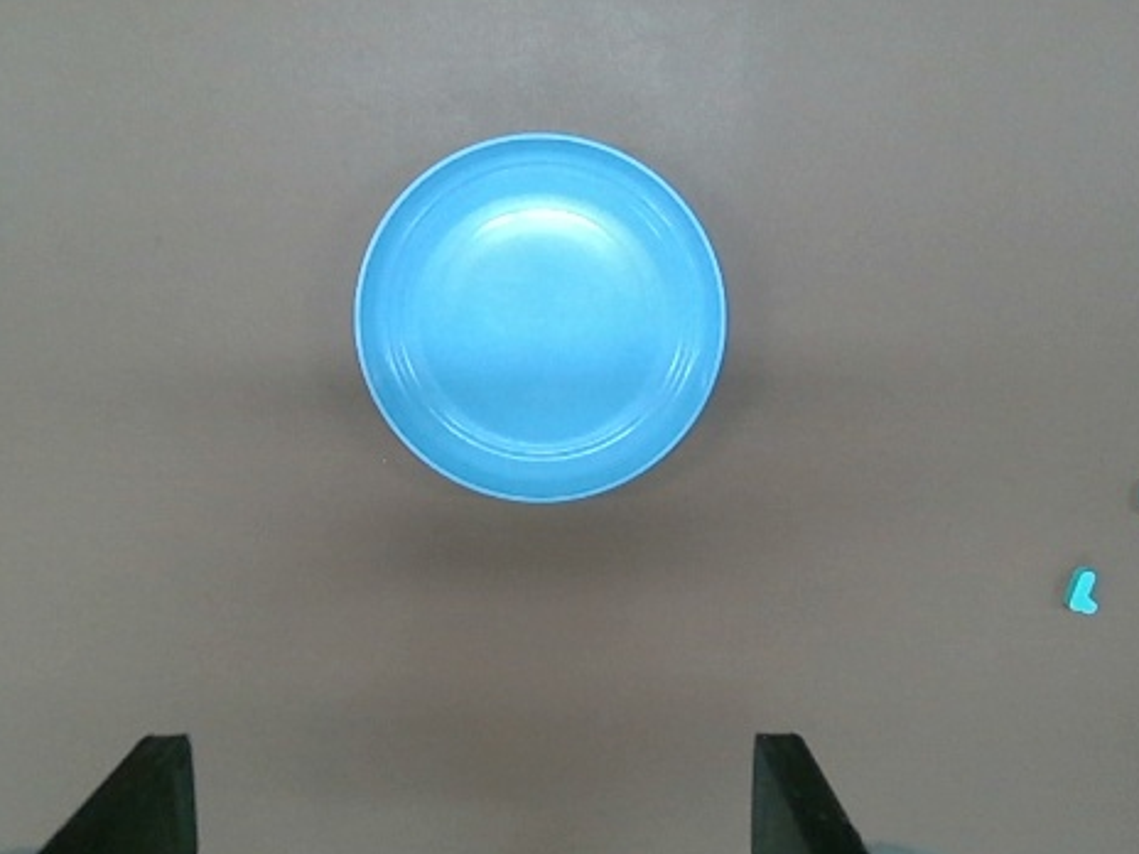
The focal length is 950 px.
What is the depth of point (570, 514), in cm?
55.4
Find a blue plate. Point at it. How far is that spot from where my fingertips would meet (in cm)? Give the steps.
Where the fingertips would meet: at (475, 755), depth ≈ 16.4 cm
Blue plate: at (541, 288), depth ≈ 52.1 cm
Forward = object depth - fingertip depth = 52.1 - 16.4 = 35.7 cm
Right of the fingertips ≈ 1.4 cm
Down from the fingertips ≈ -12.1 cm
Distance = √(forward² + right² + down²) = √(35.7² + 1.4² + (-12.1)²) = 37.7 cm
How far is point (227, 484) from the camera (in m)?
0.555
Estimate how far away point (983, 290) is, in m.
0.523
